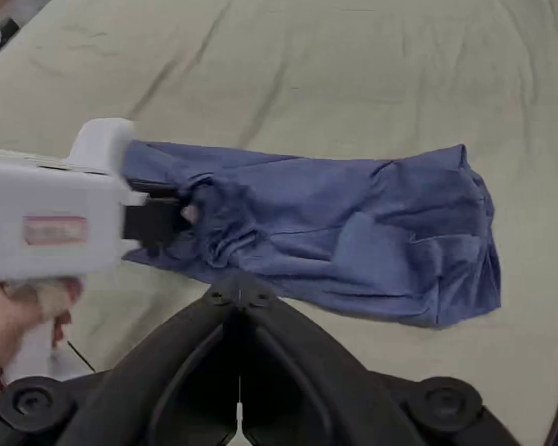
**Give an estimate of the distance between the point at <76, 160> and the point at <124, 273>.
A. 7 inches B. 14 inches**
A

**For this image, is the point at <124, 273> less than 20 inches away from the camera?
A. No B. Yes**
B

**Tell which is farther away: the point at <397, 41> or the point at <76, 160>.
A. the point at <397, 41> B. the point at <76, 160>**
A

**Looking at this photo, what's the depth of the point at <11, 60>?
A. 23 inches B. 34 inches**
A

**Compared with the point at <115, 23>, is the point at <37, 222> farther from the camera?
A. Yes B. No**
B

